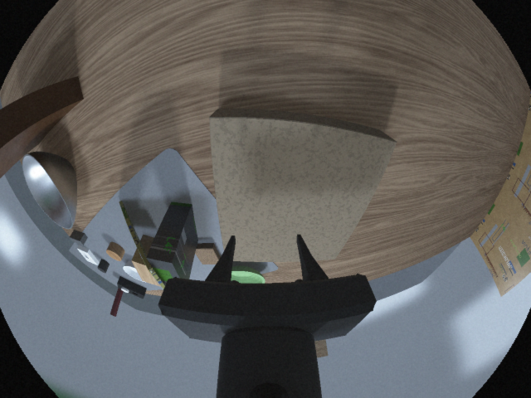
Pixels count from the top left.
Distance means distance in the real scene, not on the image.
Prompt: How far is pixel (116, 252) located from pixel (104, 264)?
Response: 17.0 cm

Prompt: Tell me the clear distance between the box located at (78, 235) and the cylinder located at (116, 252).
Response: 8.7 cm

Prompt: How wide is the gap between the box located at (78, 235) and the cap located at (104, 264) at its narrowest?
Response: 10.3 cm

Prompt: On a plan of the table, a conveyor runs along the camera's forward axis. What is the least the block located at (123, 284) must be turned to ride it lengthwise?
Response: 49 deg

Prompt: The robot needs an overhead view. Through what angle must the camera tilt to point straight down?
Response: 40 deg

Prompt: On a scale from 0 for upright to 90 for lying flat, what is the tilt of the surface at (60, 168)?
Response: 35 deg

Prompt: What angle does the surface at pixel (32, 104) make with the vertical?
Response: 0 deg

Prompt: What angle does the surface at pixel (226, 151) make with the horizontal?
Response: 0 deg

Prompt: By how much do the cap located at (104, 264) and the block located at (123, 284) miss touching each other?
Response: 6.8 cm

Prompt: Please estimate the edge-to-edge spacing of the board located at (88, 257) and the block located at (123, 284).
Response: 8.3 cm

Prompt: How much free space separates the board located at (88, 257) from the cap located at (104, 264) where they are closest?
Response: 2.6 cm

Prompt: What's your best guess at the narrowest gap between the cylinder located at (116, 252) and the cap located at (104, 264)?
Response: 12.8 cm

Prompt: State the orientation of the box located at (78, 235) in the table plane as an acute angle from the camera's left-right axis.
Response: 8 deg

